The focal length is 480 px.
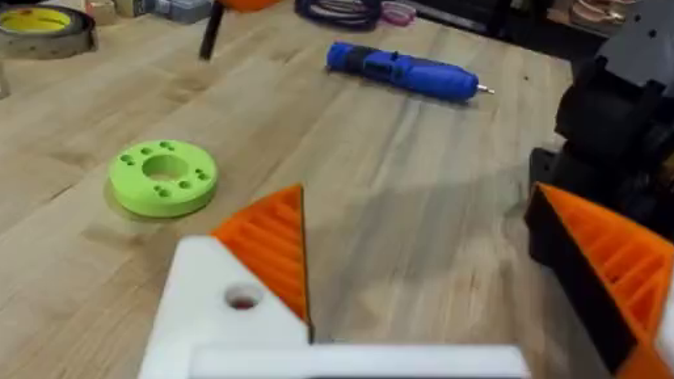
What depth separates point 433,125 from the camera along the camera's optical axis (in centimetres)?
59.8

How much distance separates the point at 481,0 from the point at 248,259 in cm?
169.2

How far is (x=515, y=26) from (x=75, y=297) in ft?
5.09

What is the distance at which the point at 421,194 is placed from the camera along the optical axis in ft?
1.57

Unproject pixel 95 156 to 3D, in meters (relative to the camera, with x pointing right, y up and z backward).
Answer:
(-0.220, 0.030, -0.420)

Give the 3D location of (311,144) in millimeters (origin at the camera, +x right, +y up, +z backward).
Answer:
(-28, 48, -508)

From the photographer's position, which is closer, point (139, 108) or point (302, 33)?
point (139, 108)

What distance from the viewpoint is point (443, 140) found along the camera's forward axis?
0.57 metres

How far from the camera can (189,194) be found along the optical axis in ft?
1.25

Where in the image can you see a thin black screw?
[209, 34]

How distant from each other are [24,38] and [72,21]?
69 mm

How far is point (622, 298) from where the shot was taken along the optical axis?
0.16m

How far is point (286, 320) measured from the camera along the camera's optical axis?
0.412ft

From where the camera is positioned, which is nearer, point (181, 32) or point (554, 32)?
point (181, 32)

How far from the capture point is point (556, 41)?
59.00 inches

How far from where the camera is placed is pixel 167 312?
12.3cm

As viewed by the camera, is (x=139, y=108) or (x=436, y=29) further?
(x=436, y=29)

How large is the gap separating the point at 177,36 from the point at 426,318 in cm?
51.7

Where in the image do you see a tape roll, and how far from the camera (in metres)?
(37, 24), 0.563 metres
